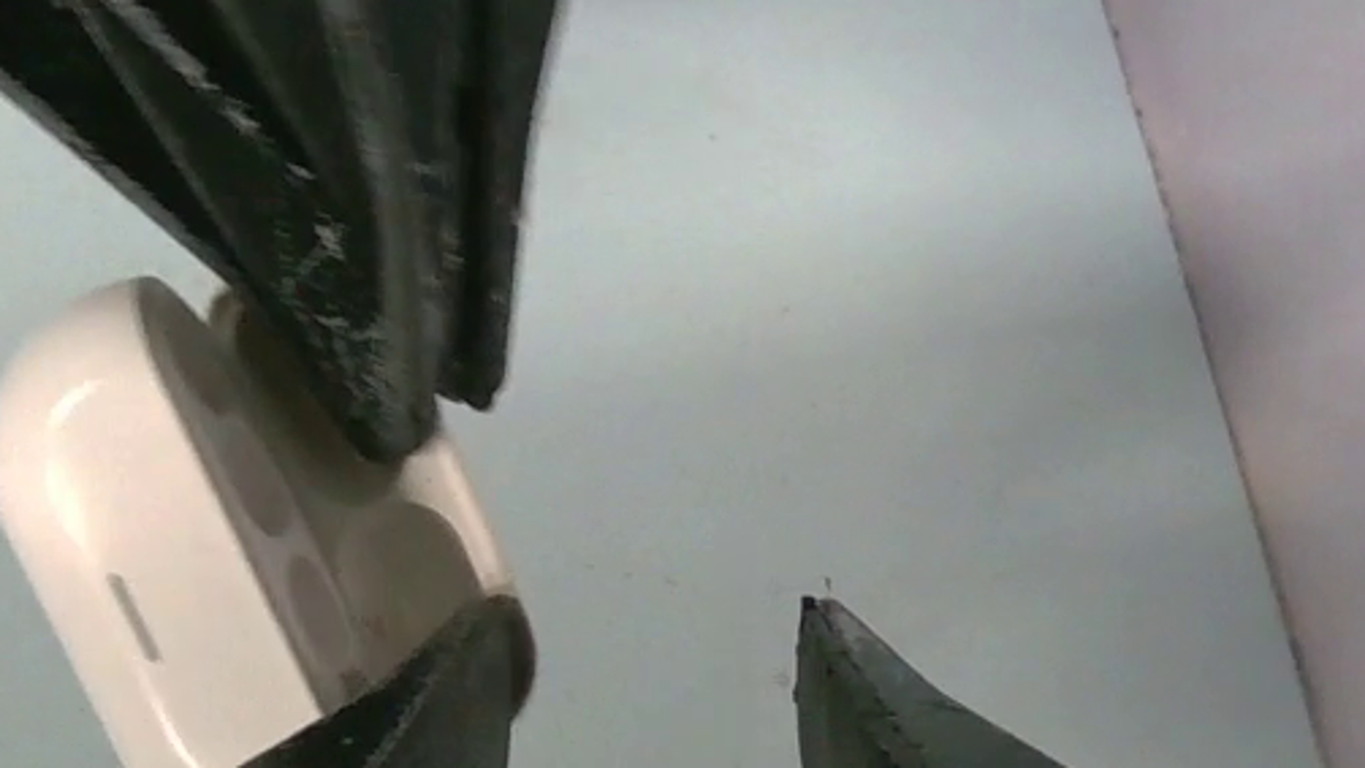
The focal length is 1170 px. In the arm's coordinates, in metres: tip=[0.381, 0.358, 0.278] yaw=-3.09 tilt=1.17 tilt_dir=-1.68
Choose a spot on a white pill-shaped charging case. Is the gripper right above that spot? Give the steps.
White pill-shaped charging case: pixel (253, 565)
Going straight down, the gripper lands at: (381, 727)
Offset right in the picture ≈ -0.049 m
Offset up in the picture ≈ 0.003 m
Picture right, in the arm's axes = (cos(yaw), sin(yaw)) = (cos(-3.09), sin(-3.09)) = (-0.999, -0.052)
Picture up, in the arm's axes = (-sin(yaw), cos(yaw)) = (0.052, -0.999)
Move = offset right × picture right + offset up × picture up = -0.049 × (-0.999, -0.052) + 0.003 × (0.052, -0.999) = (0.049, 0.000) m
New position = tip + move = (0.381, 0.358) + (0.049, 0.000) = (0.430, 0.358) m
Distance to move = √(0.049² + 0.000²) = 0.049 m
Lined up (within 0.02 m)? 0.049 ≥ 0.02, so no
